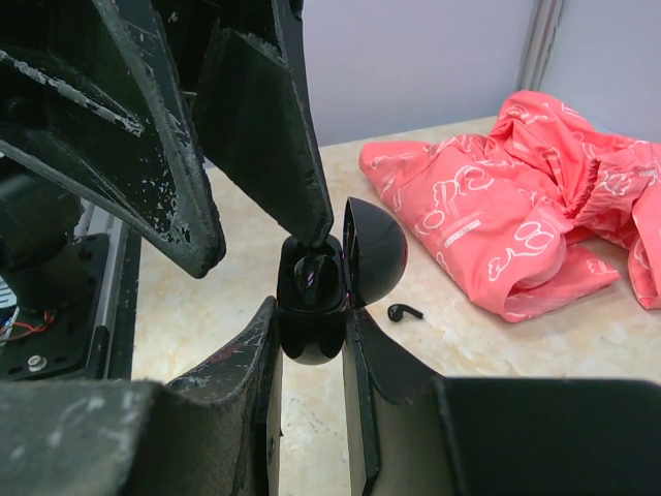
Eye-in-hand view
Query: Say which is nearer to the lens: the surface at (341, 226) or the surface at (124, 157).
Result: The surface at (124, 157).
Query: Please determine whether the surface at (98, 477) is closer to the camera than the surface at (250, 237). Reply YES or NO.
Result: YES.
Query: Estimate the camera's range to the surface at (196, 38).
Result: About 132 mm.
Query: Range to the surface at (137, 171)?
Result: About 97 mm.
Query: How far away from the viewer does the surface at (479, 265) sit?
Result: About 375 mm.
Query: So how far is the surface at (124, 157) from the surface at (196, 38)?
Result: About 58 mm.
